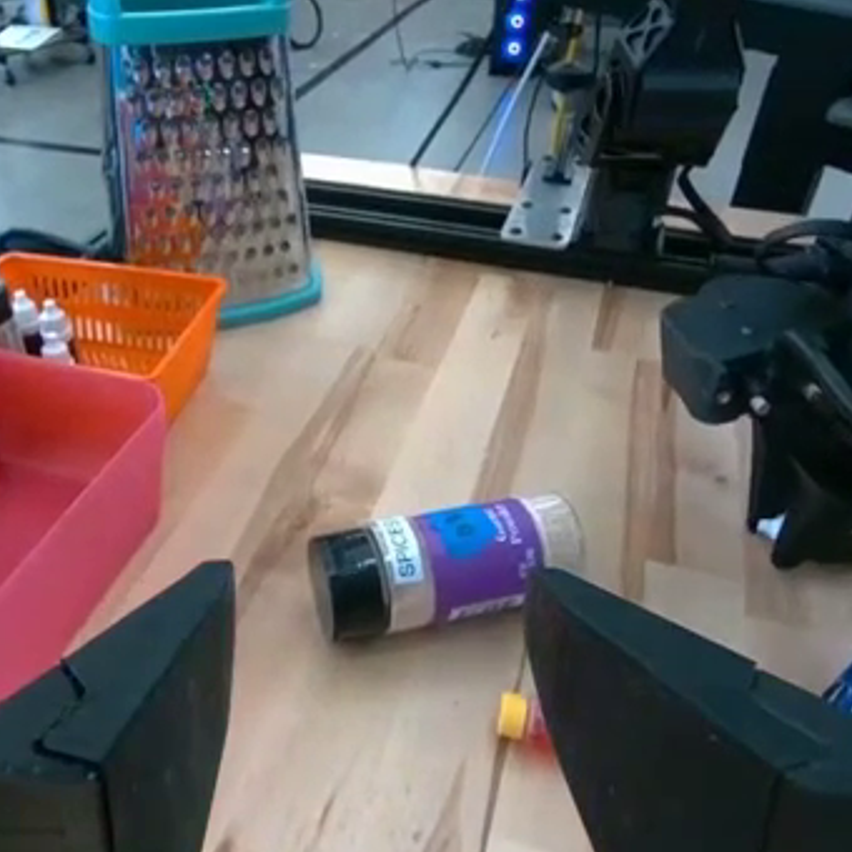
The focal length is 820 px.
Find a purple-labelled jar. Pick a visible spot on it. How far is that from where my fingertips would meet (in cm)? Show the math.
Where the fingertips would meet: at (383, 597), depth ≈ 11.0 cm
Purple-labelled jar: at (447, 562), depth ≈ 32.7 cm
Forward = object depth − fingertip depth = 32.7 − 11.0 = 21.7 cm
Right of the fingertips ≈ 4.6 cm
Down from the fingertips ≈ 2.4 cm
Distance = √(forward² + right² + down²) = √(21.7² + 4.6² + 2.4²) = 22.3 cm
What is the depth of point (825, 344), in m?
0.303
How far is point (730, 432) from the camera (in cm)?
46.0
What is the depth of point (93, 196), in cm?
285.1
